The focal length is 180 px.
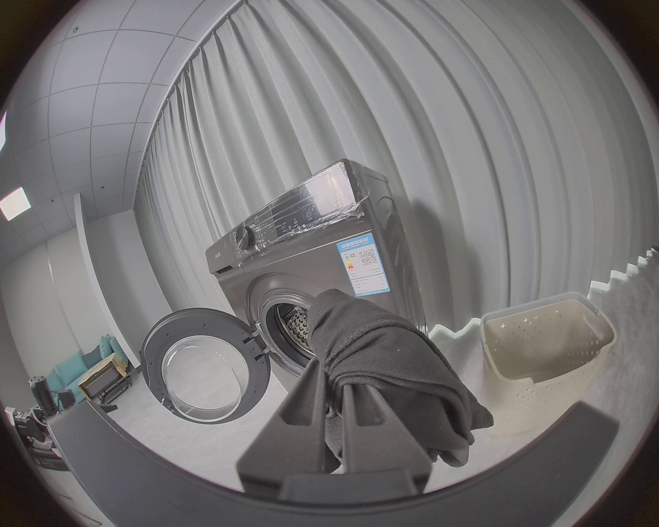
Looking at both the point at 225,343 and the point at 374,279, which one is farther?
the point at 225,343

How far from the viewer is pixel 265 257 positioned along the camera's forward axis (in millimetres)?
419

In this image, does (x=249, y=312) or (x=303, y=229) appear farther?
(x=249, y=312)

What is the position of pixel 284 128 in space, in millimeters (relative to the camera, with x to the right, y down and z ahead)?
(-262, -752, 840)

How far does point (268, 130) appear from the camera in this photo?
83.9 centimetres

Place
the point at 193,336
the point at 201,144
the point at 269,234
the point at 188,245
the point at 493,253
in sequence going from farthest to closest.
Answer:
the point at 188,245
the point at 201,144
the point at 493,253
the point at 193,336
the point at 269,234

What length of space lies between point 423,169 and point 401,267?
20.37 inches

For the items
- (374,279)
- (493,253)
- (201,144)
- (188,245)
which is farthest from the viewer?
(188,245)

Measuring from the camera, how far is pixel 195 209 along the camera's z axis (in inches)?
52.88

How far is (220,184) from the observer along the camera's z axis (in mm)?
1095

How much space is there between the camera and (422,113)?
58.5cm

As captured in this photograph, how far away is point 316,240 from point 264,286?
0.247 metres

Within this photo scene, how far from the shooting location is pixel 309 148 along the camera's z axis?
82.1 centimetres

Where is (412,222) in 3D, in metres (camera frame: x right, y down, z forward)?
(0.388, -0.190, 0.798)

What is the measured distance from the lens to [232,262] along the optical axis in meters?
0.486

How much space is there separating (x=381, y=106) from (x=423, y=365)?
953 millimetres

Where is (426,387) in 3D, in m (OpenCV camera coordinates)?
(0.041, 0.054, 0.061)

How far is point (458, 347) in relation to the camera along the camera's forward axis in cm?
73.8

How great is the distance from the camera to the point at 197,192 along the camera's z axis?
49.48 inches

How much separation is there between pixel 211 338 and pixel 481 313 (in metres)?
1.250

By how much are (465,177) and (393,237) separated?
57.3 cm

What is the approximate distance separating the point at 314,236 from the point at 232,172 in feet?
3.529
